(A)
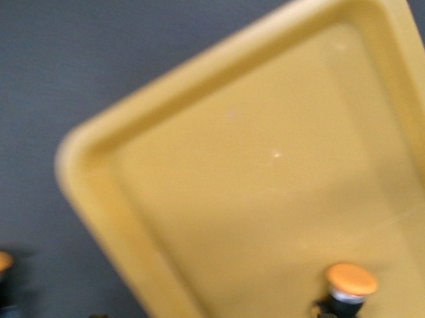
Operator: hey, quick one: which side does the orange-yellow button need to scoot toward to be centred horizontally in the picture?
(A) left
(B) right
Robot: (A)
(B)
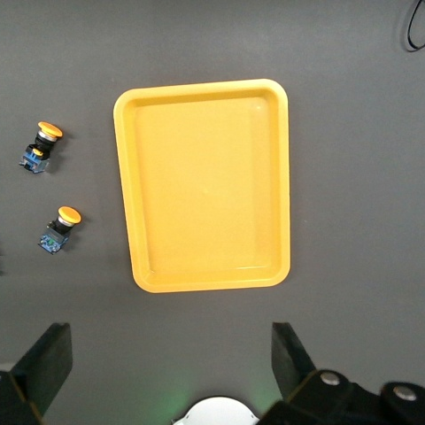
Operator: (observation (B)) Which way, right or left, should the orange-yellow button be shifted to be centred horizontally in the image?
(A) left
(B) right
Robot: (B)
